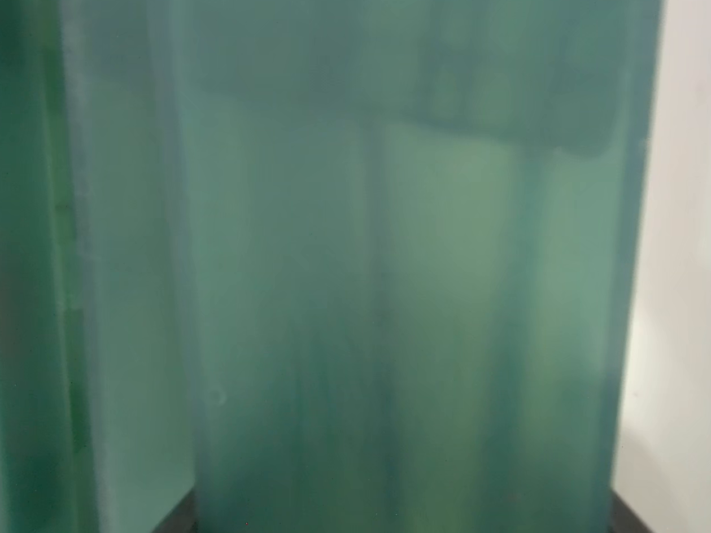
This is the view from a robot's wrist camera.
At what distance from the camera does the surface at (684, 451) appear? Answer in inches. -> The camera is 4.8 in from the surface at (684, 451).
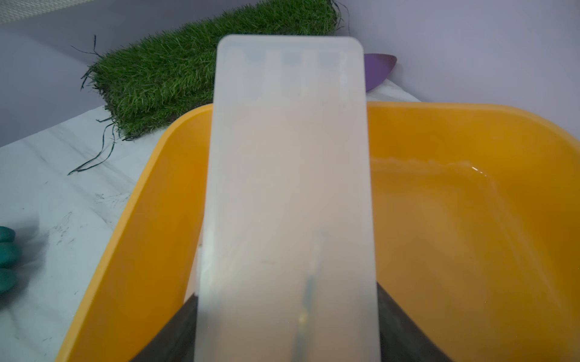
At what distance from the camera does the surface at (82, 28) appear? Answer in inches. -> The camera is 10.9 in from the surface at (82, 28).
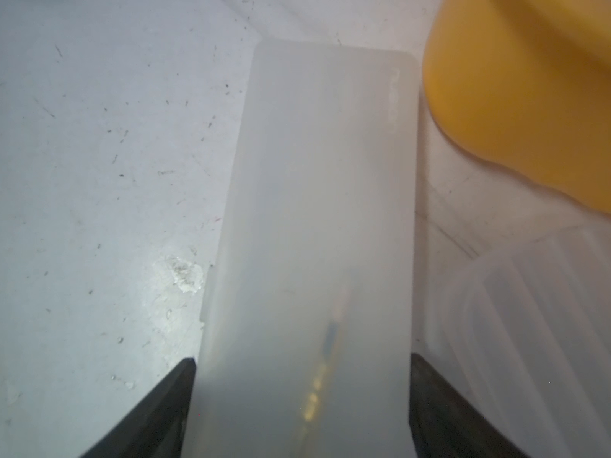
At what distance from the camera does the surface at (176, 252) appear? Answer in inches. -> The camera is 4.5 in from the surface at (176, 252).
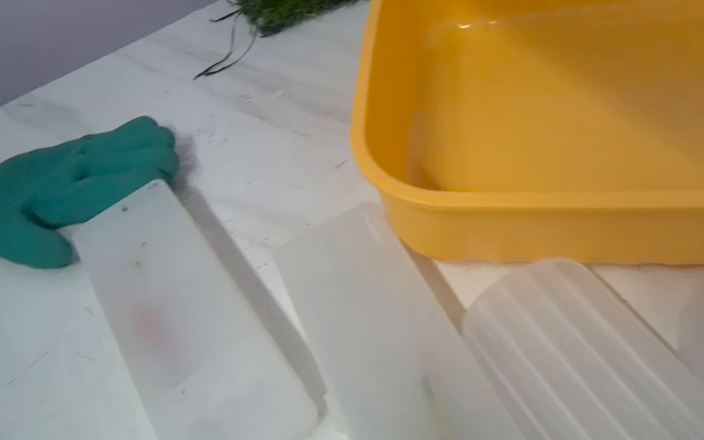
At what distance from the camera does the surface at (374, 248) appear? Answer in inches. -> The camera is 10.5 in from the surface at (374, 248).
